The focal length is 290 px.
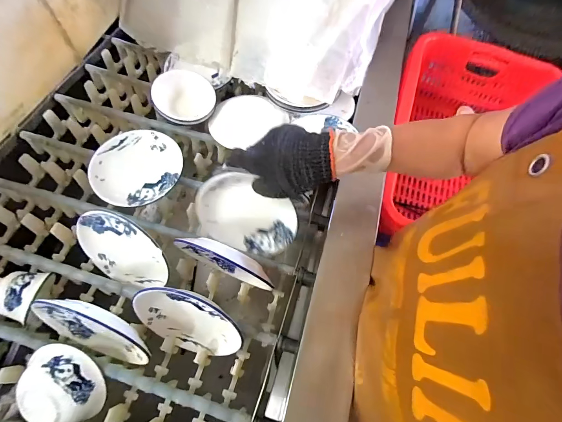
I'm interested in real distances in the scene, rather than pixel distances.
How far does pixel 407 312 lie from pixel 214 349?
0.303 meters

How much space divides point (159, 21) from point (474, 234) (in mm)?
756

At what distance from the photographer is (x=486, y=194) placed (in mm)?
221

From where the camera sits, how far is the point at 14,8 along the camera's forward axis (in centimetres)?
45.5

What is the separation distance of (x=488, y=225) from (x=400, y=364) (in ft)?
0.407

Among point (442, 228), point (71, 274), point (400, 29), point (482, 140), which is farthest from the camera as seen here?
point (400, 29)

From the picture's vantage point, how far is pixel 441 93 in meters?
0.795

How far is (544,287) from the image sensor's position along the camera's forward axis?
0.154 metres

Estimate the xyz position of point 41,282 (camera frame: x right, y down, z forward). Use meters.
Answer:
(-0.348, 0.104, 0.421)

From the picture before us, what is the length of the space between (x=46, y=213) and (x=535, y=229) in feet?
2.180

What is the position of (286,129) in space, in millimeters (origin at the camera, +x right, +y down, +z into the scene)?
(7, -100, 357)

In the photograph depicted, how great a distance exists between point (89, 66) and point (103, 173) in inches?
11.79

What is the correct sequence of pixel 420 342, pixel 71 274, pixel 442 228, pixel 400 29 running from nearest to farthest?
pixel 420 342, pixel 442 228, pixel 71 274, pixel 400 29

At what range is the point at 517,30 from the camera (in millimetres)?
1446

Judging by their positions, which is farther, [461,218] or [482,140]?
[482,140]

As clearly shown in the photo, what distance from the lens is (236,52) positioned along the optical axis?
63.1cm

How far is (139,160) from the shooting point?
52.0 cm

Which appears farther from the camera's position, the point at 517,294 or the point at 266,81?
the point at 266,81

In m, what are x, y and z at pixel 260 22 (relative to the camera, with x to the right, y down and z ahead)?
(-0.044, -0.405, 0.625)

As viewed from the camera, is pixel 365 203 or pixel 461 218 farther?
pixel 365 203

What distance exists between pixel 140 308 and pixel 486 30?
1980mm

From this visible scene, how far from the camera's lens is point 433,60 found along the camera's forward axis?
728 millimetres

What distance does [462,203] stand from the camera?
0.795ft
